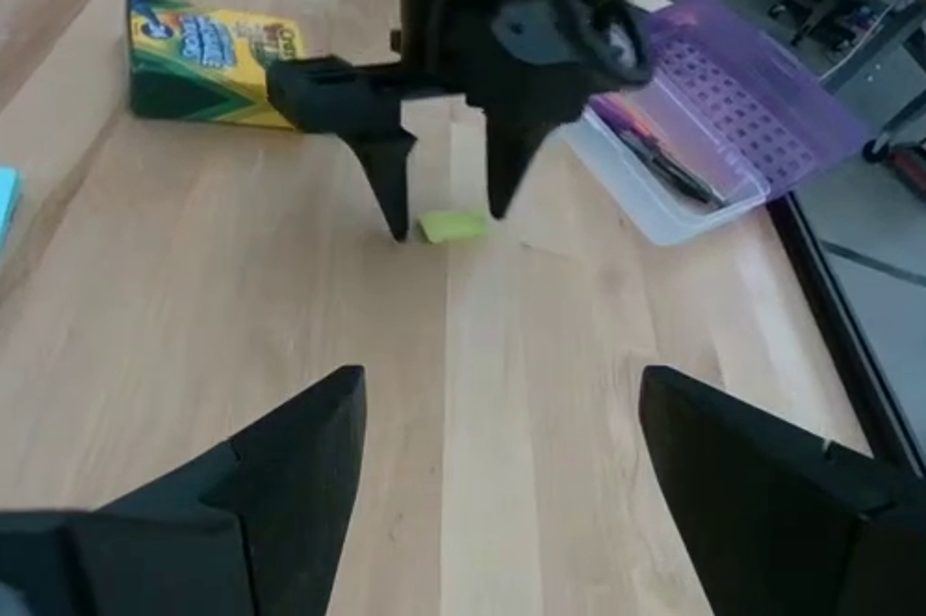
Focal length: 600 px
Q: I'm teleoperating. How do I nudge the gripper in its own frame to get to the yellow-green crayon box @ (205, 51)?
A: Left 14.2 cm; up 6.1 cm; forward 25.5 cm
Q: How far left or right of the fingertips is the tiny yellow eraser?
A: Left 0.9 cm
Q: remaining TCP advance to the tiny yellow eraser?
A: Around 25.3 cm
